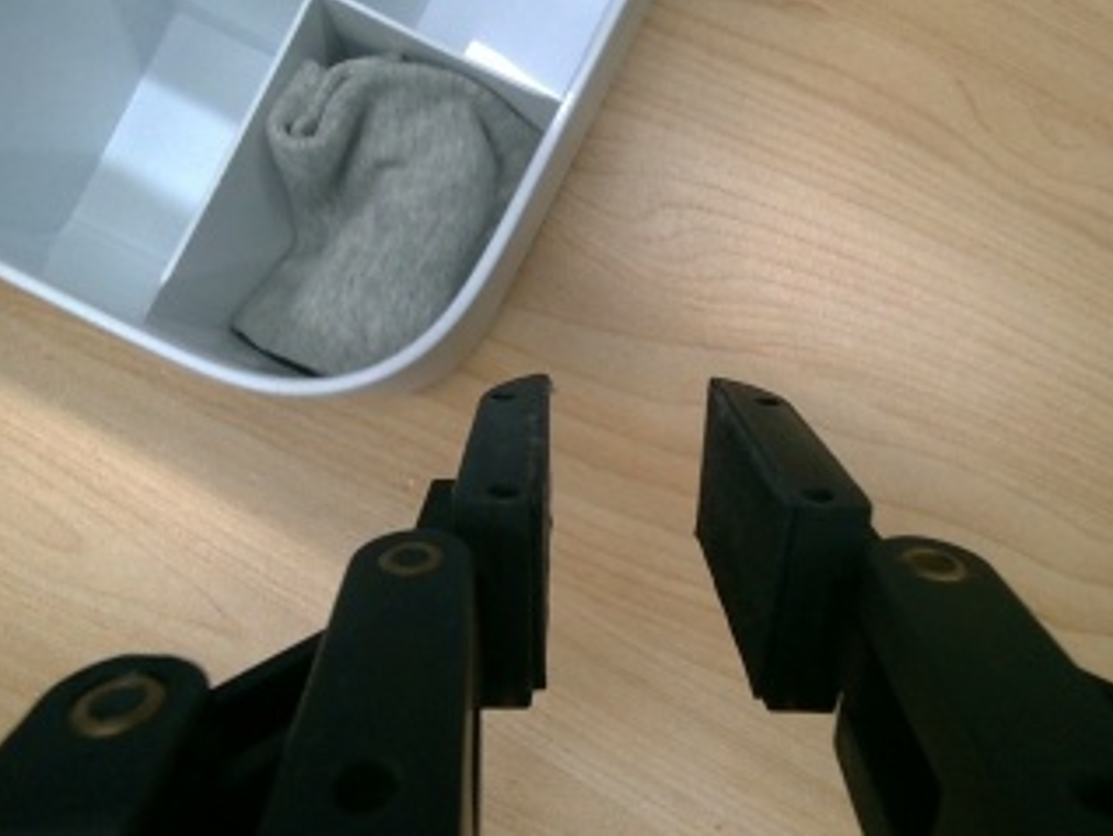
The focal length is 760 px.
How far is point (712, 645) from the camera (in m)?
0.21
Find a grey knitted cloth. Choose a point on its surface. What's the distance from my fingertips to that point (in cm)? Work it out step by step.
Where the fingertips would meet: pixel (625, 474), depth ≈ 11.2 cm
Grey knitted cloth: pixel (404, 145), depth ≈ 16.8 cm
Forward = object depth − fingertip depth = 16.8 − 11.2 = 5.6 cm
Right of the fingertips ≈ -4.4 cm
Down from the fingertips ≈ -6.9 cm
Total distance = √(forward² + right² + down²) = √(5.6² + (-4.4)² + (-6.9)²) = 9.9 cm
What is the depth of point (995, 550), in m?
0.21
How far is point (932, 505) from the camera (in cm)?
21.3
